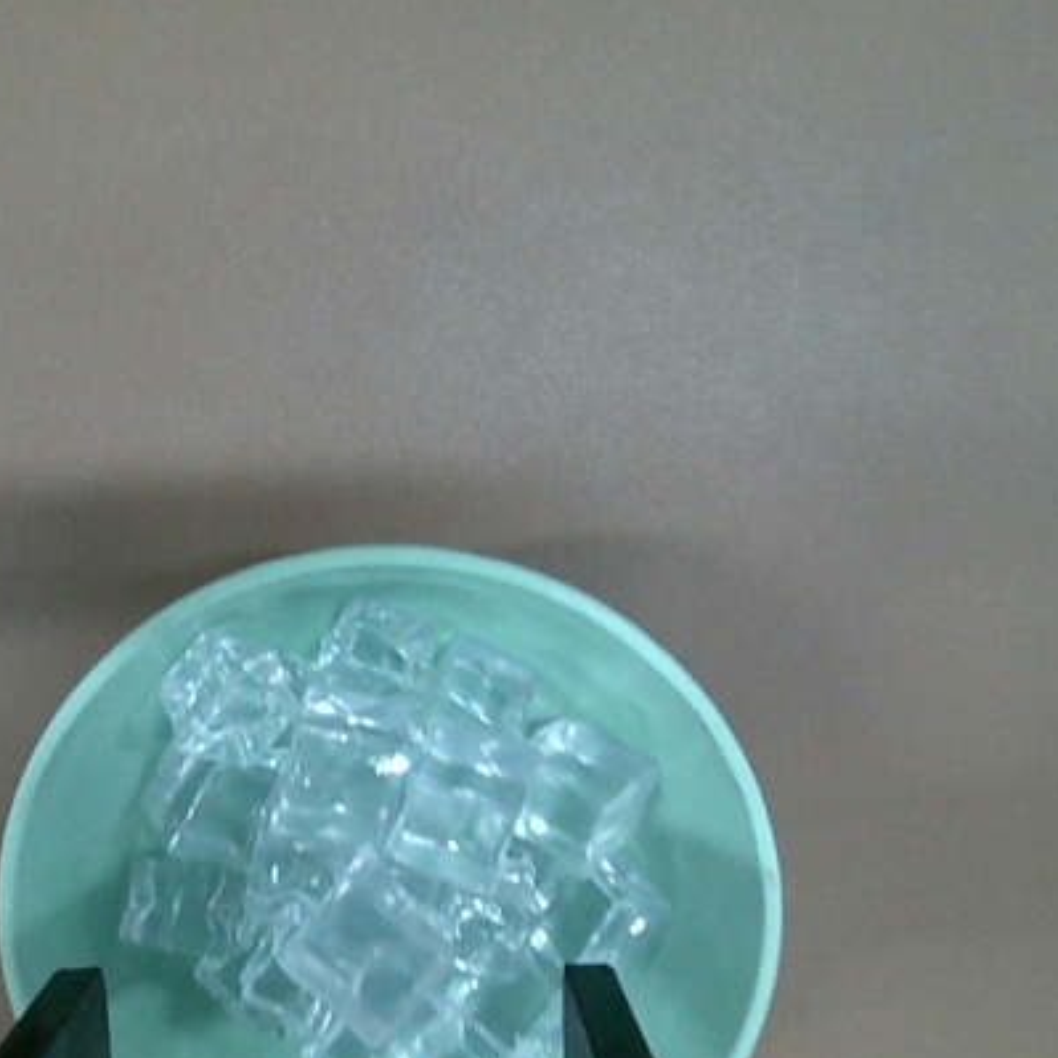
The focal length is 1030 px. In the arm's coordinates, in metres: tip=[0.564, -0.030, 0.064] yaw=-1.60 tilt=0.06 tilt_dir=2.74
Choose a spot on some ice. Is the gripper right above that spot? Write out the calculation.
Ice: pixel (399, 839)
Going straight down, the gripper lands at: (349, 893)
Gap right in the image ≈ 0.010 m
Gap up in the image ≈ 0.011 m
Image right, in the arm's axes = (cos(yaw), sin(yaw)) = (cos(-1.60), sin(-1.60)) = (-0.029, -1.000)
Image up, in the arm's axes = (-sin(yaw), cos(yaw)) = (1.000, -0.029)
Move = gap right × image right + gap up × image up = 0.010 × (-0.029, -1.000) + 0.011 × (1.000, -0.029) = (0.011, -0.010) m
Target = tip + move = (0.564, -0.030) + (0.011, -0.010) = (0.575, -0.040) m
Length of the move = √(0.011² + (-0.010)²) = 0.015 m
Lined up (within 0.02 m)? 0.015 < 0.02, so yes
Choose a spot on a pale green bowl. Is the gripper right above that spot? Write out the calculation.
Pale green bowl: pixel (78, 786)
Going straight down, the gripper lands at: (349, 893)
Gap right in the image ≈ -0.048 m
Gap up in the image ≈ 0.029 m
Image right, in the arm's axes = (cos(yaw), sin(yaw)) = (cos(-1.60), sin(-1.60)) = (-0.029, -1.000)
Image up, in the arm's axes = (-sin(yaw), cos(yaw)) = (1.000, -0.029)
Move = gap right × image right + gap up × image up = -0.048 × (-0.029, -1.000) + 0.029 × (1.000, -0.029) = (0.030, 0.047) m
Target = tip + move = (0.564, -0.030) + (0.030, 0.047) = (0.594, 0.017) m
Length of the move = √(0.030² + 0.047²) = 0.056 m
Lined up (within 0.02 m)? 0.056 ≥ 0.02, so no
